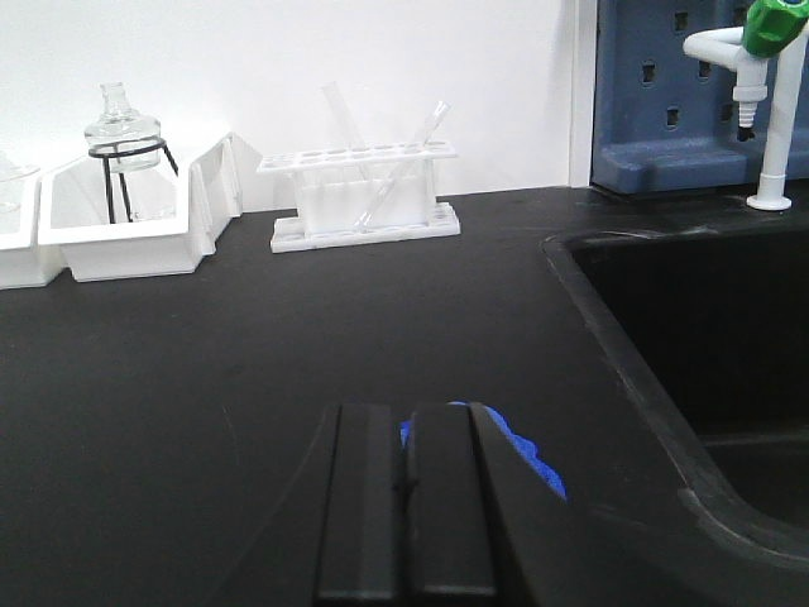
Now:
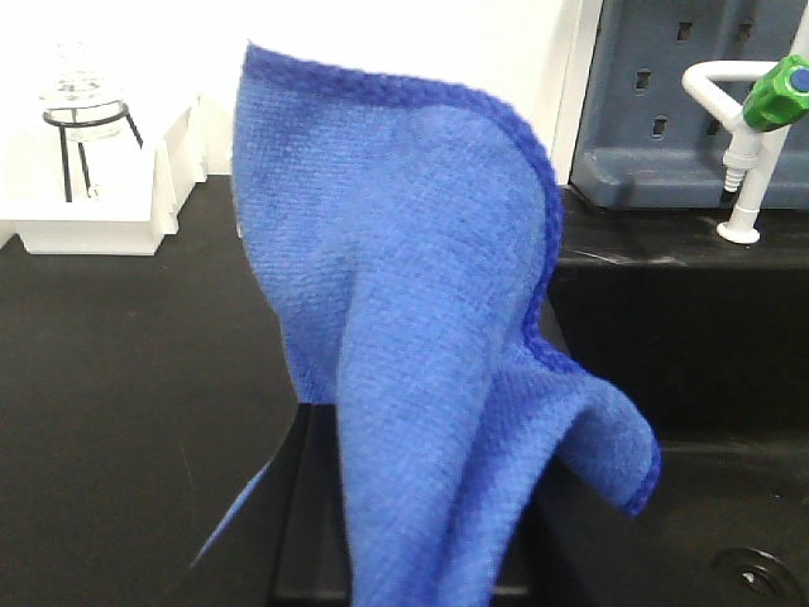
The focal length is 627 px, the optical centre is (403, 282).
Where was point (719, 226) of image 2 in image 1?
[748, 199]
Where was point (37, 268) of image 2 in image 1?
[84, 291]
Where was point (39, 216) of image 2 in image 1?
[84, 239]
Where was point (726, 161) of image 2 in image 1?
[736, 97]
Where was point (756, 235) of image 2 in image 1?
[788, 202]
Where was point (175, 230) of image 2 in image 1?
[212, 251]
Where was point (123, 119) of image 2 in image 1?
[160, 150]
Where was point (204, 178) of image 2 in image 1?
[239, 214]
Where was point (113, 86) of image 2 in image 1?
[150, 121]
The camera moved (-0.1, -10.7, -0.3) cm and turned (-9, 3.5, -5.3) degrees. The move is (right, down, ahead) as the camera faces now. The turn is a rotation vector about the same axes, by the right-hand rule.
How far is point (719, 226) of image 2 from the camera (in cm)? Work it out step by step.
Same point in image 1: (748, 199)
Lens distortion: small
Corrected for the turn = (748, 199) rotated by (9, -3.5, 5.3) degrees = (719, 131)
Parallax in y = 131 - 226 = -95 px
Pixels from centre = 131 - 282 = -151 px
Depth = (focal length * move down - pixels from centre * move ahead) / parallax = (627 * (-10.7) - (-151) * (-0.3)) / (-95) = (-6708.9 - 45.3) / (-95) = -6754.2 / (-95) = 71.1 cm
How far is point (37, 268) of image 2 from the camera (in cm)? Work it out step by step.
Same point in image 1: (84, 291)
Lens distortion: small
Corrected for the turn = (84, 291) rotated by (9, -3.5, 5.3) degrees = (34, 158)
Parallax in y = 158 - 268 = -110 px
Pixels from centre = 158 - 282 = -124 px
Depth = (focal length * move down - pixels from centre * move ahead) / parallax = (627 * (-10.7) - (-124) * (-0.3)) / (-110) = (-6708.9 - 37.2) / (-110) = -6746.1 / (-110) = 61.3 cm
